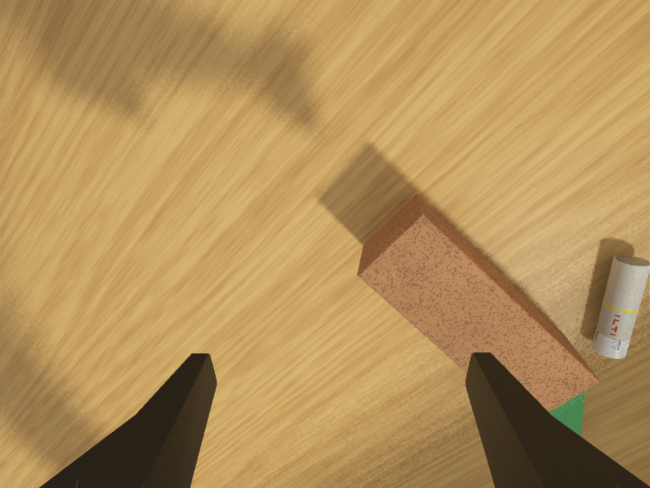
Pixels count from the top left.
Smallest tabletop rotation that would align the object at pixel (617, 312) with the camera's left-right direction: 89 degrees
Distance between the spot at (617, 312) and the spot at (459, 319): 11 cm
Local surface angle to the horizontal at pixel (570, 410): 0 degrees
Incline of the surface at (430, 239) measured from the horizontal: 0 degrees
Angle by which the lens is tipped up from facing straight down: 22 degrees
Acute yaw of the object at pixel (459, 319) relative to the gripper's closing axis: 43 degrees
